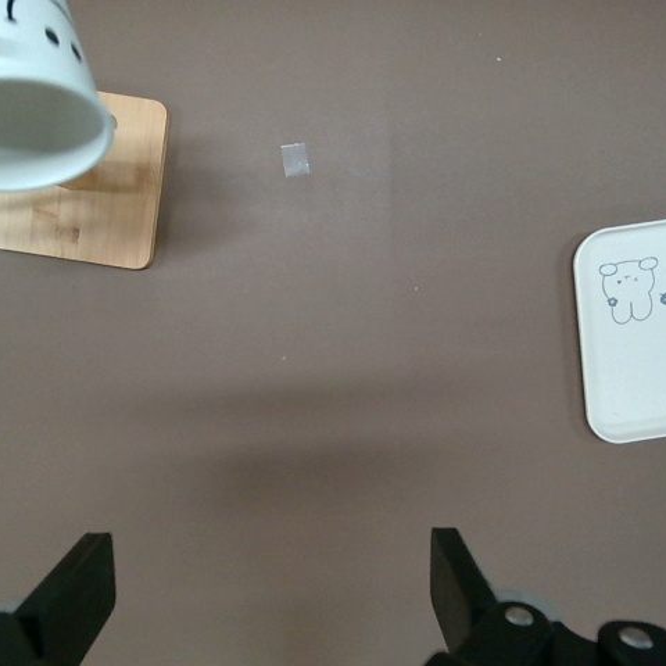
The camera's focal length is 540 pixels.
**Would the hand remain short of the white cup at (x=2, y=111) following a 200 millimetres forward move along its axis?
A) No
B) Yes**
A

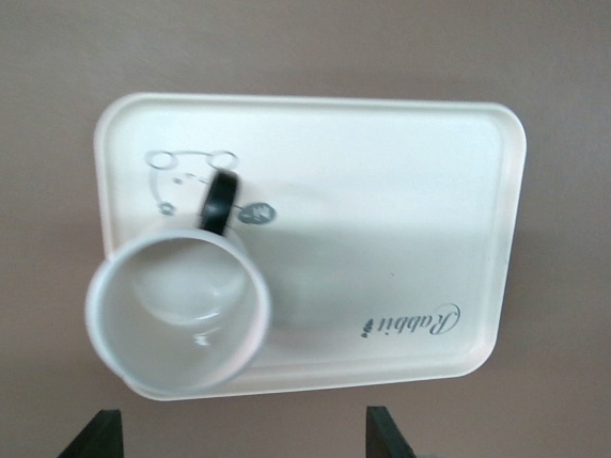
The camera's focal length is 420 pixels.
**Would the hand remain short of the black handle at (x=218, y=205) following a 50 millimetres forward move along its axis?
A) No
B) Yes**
B

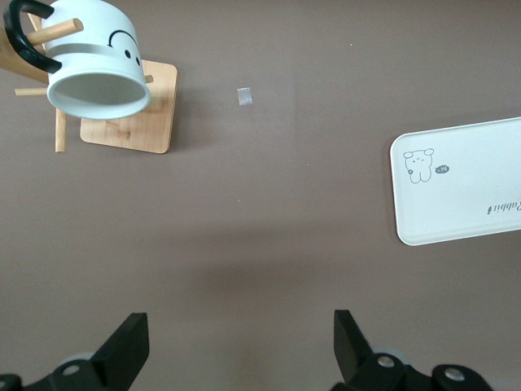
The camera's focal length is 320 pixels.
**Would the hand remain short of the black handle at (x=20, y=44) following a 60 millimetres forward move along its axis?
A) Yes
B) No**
A

